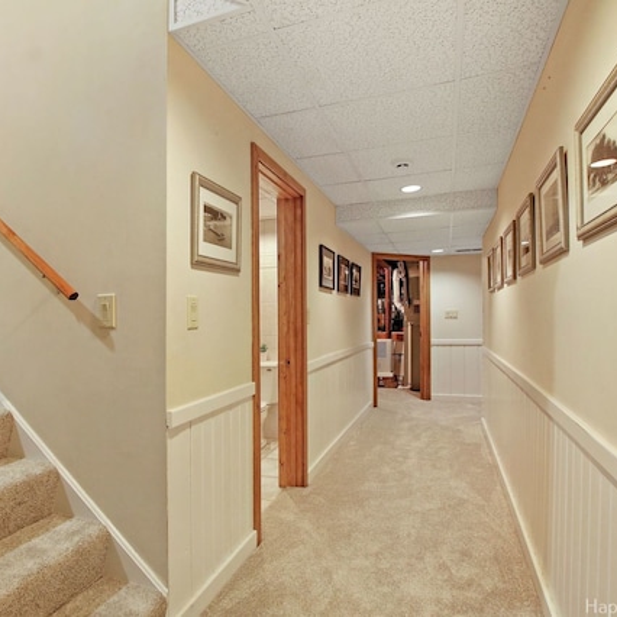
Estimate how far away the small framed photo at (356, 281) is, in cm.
479.7
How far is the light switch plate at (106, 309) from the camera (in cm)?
167.4
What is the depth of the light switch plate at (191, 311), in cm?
172.4
